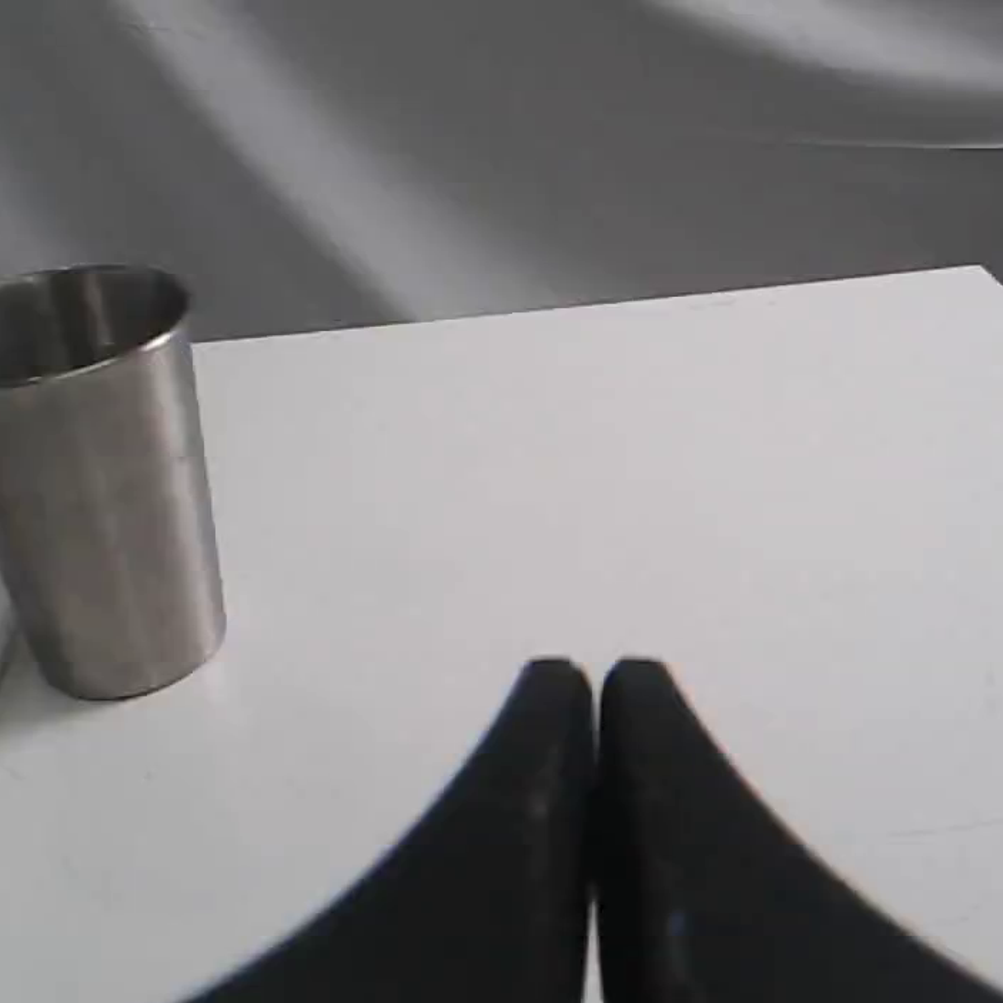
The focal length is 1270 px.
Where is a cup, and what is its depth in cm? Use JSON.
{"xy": [74, 484], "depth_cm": 37.5}
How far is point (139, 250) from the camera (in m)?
1.151
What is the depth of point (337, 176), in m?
1.155
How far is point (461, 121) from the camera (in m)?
1.153
